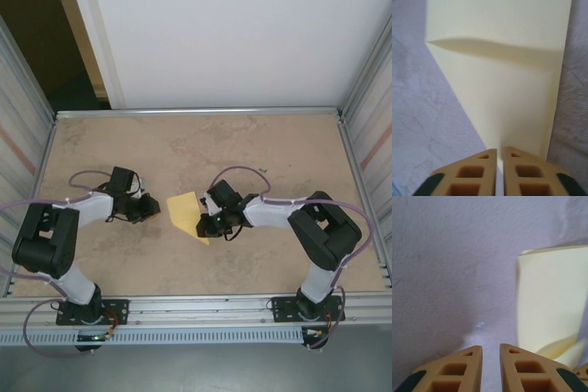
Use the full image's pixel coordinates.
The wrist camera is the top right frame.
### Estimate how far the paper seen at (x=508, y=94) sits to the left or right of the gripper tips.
Right: 0.004 m

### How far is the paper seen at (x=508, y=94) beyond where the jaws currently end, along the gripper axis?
0.014 m

